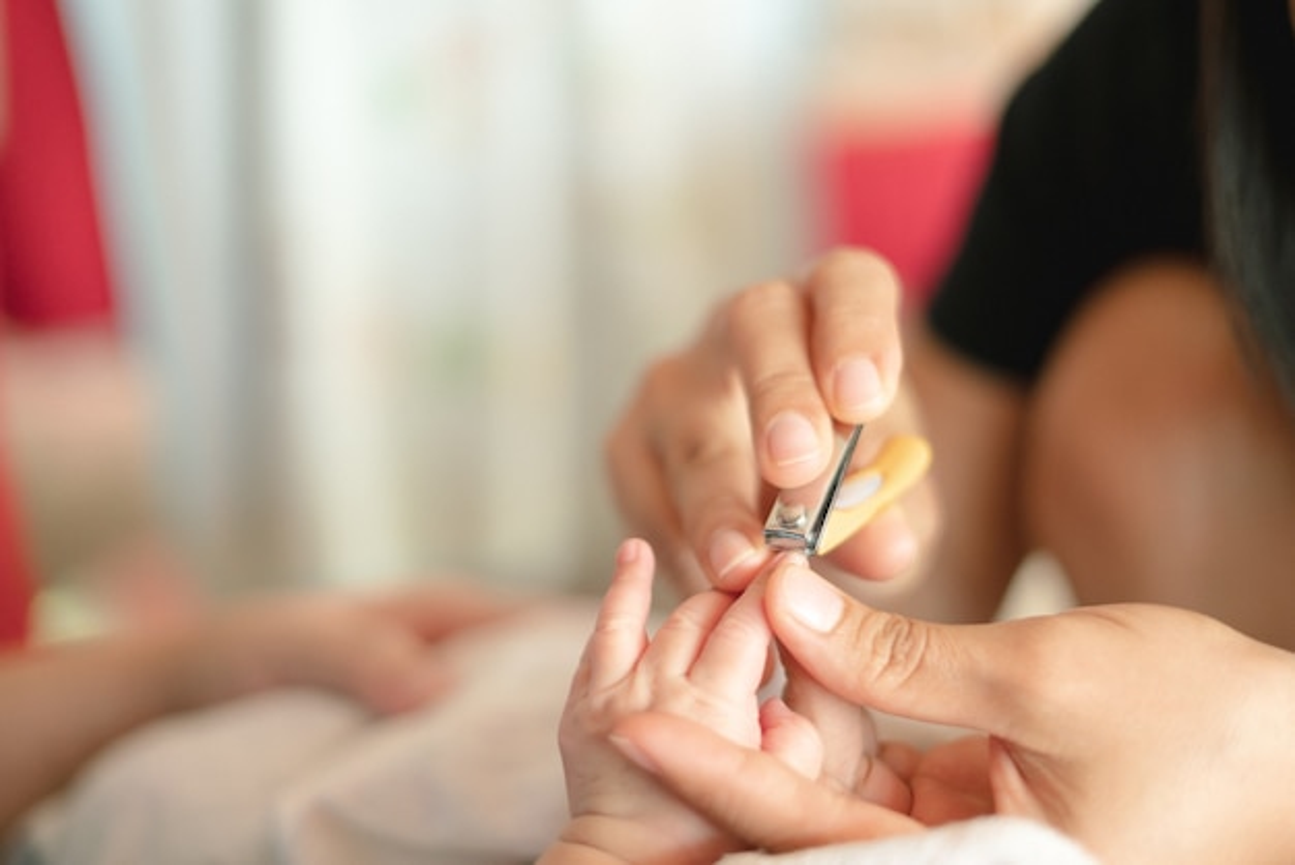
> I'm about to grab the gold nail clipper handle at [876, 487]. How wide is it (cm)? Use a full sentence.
In reality, the gold nail clipper handle at [876, 487] is 1.0 centimetres wide.
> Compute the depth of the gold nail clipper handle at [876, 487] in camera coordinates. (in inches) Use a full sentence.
The estimated depth of the gold nail clipper handle at [876, 487] from the camera is 19.0 inches.
